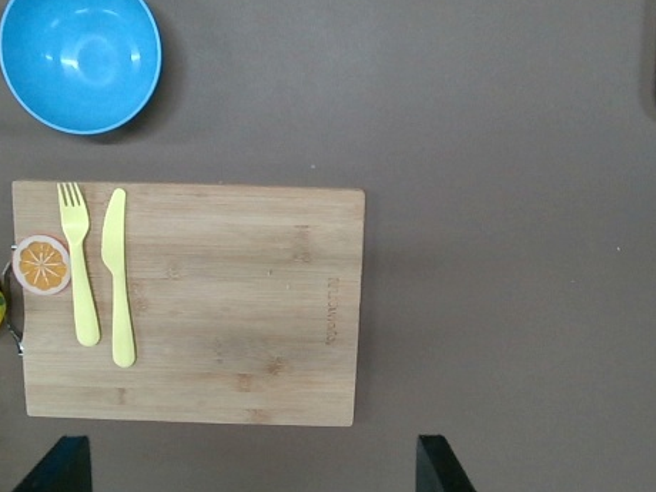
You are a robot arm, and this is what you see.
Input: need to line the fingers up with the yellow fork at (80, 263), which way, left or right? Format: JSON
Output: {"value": "left"}
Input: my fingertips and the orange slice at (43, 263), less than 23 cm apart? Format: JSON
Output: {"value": false}
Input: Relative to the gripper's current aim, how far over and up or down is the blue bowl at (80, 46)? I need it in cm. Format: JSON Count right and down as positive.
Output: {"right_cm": -17.9, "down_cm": -20.6}
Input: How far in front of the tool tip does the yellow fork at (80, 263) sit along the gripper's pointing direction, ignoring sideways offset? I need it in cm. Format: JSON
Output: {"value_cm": 36.4}
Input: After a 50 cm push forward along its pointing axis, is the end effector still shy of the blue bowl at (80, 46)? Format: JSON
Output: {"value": false}
